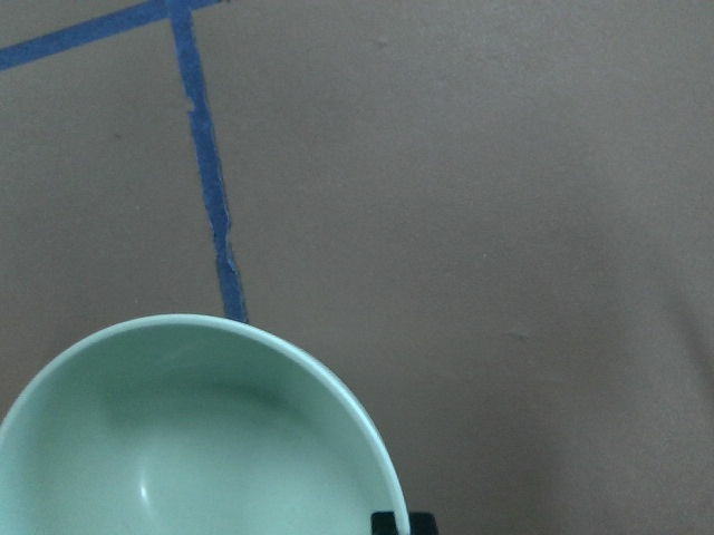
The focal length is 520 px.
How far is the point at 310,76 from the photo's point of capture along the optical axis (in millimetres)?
209

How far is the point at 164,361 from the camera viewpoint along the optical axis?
181 millimetres

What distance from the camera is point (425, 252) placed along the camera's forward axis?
0.655 feet

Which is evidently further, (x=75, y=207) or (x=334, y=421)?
(x=75, y=207)

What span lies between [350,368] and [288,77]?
0.394ft

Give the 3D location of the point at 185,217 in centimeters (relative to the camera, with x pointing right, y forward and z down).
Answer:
(-7.2, 21.5, -2.0)

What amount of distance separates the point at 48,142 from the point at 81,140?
0.02 meters

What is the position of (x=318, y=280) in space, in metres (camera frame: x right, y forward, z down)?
(-0.016, 0.205, 0.006)

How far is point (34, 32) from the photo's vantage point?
9.02 inches

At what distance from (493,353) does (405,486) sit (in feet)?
0.20

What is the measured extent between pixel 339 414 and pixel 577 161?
0.13 metres

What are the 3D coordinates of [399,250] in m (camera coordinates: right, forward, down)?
(0.016, 0.201, -0.006)

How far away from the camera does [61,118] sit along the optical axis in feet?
0.74

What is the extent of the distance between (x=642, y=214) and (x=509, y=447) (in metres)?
0.10

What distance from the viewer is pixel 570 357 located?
0.19 meters

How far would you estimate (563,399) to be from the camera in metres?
0.19

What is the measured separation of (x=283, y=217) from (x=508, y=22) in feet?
0.38

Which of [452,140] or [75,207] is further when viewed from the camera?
[75,207]

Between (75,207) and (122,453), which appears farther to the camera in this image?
(75,207)

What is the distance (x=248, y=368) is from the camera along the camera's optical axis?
0.19 metres

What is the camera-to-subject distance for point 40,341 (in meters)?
0.22
